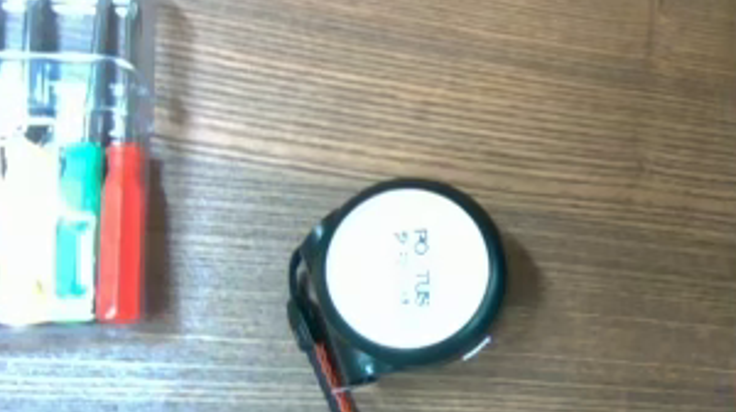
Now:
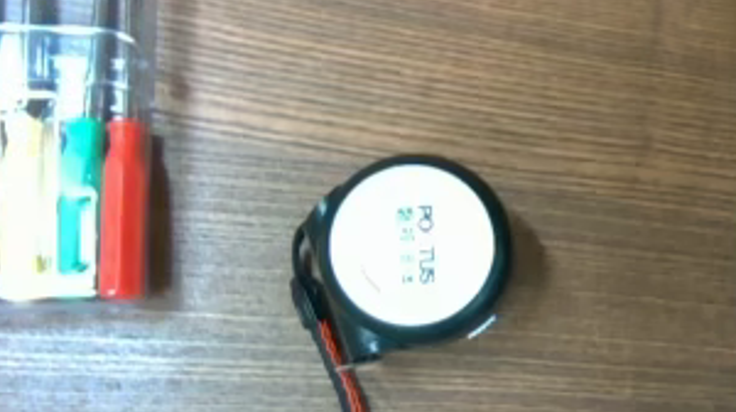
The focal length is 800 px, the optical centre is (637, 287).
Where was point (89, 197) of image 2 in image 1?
[87, 221]
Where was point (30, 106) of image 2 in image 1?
[30, 132]
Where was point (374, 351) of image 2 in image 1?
[370, 374]
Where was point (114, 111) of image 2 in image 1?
[112, 136]
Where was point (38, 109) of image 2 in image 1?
[37, 135]
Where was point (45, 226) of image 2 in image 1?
[43, 251]
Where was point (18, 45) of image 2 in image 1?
[18, 72]
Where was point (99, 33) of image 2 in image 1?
[98, 59]
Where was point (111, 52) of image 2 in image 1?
[110, 78]
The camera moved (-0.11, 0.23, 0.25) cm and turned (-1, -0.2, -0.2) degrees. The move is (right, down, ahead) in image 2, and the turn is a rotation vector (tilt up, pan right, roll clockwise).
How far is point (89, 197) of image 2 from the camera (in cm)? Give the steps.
Match in image 1: (87, 221)
Lens distortion: small
Without the rotation = (87, 221) rotated by (1, 0.2, 0.2) degrees = (90, 205)
Shift in y = 205 - 197 = 8 px, too small to triangulate
Estimated depth ≈ 21.8 cm
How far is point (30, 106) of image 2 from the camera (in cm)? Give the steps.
Match in image 1: (30, 132)
Lens distortion: too large to triangulate
Estimated depth ≈ 22.1 cm
